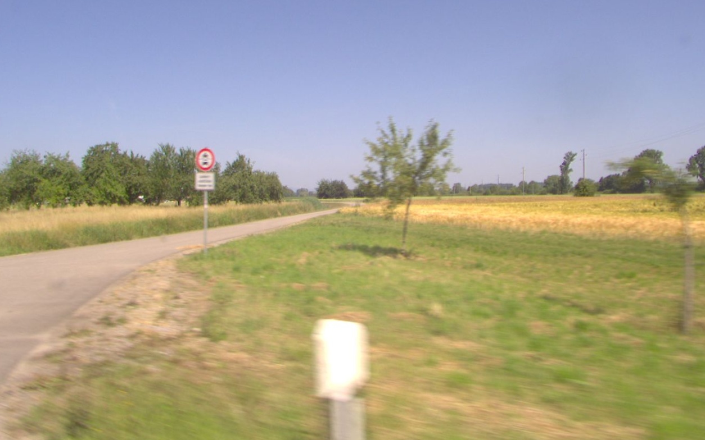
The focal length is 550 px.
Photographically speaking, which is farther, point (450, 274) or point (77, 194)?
point (77, 194)

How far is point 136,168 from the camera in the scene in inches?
2846

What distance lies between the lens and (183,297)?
9336mm

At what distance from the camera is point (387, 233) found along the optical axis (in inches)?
1175

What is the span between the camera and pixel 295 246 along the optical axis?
1912 centimetres

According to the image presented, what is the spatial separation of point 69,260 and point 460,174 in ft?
39.2

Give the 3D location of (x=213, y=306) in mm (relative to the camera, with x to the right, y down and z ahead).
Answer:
(-2154, 1281, 8513)

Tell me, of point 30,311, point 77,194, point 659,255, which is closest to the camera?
point 30,311

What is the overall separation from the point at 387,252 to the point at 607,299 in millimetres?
8808

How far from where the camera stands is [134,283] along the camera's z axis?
10.5 m

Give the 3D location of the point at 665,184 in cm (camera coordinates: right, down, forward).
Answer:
(509, -56, 915)

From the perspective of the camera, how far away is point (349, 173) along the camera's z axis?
17777 mm

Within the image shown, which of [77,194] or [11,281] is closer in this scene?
[11,281]

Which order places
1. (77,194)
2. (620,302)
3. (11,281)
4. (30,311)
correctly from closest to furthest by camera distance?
(30,311), (11,281), (620,302), (77,194)

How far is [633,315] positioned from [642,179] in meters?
2.46

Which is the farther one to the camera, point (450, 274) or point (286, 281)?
point (450, 274)

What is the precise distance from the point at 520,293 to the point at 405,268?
387cm

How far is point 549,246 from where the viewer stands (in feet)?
73.0

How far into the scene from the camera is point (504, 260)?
19952 mm

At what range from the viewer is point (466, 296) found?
36.6ft

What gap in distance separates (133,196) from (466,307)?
7458 centimetres

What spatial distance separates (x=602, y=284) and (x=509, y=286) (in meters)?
3.21

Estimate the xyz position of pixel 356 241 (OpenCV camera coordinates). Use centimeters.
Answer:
(16, 86, 2399)
